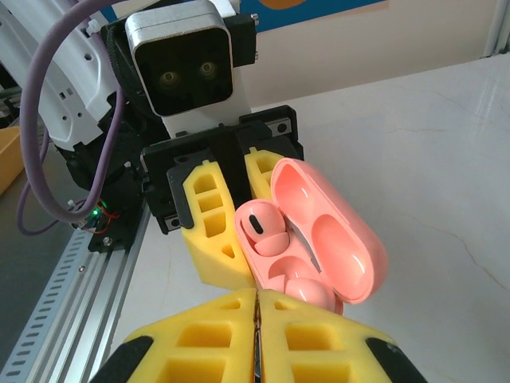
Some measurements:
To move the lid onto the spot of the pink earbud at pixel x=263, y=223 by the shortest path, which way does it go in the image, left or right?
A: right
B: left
B

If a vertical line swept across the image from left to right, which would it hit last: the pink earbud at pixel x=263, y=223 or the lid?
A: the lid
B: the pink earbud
A

